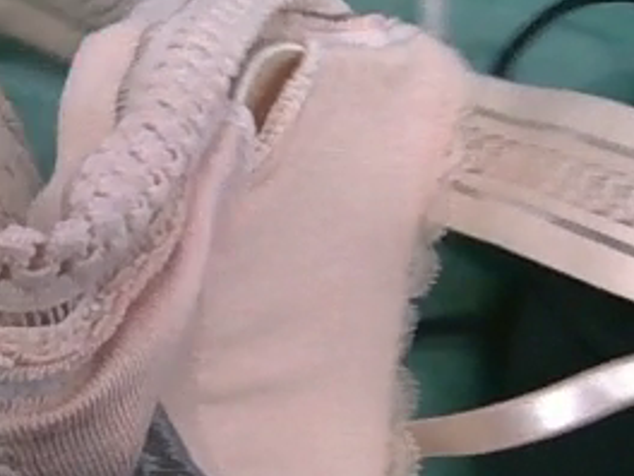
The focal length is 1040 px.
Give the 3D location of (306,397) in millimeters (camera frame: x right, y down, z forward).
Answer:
(-3, 27, 179)

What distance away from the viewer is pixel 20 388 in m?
0.093

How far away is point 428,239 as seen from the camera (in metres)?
0.198

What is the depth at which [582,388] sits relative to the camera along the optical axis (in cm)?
19.9

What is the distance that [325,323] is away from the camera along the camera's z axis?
0.179m

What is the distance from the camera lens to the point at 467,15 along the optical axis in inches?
9.64

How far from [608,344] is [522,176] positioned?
0.037m

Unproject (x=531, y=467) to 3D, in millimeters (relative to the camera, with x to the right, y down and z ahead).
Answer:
(39, 43, 205)

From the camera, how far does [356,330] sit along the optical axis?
0.605 feet

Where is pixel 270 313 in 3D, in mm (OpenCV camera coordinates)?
(-8, 12, 171)

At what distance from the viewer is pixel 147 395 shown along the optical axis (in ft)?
0.351

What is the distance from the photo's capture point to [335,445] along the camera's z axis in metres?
0.184

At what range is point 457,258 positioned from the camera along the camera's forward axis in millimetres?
237
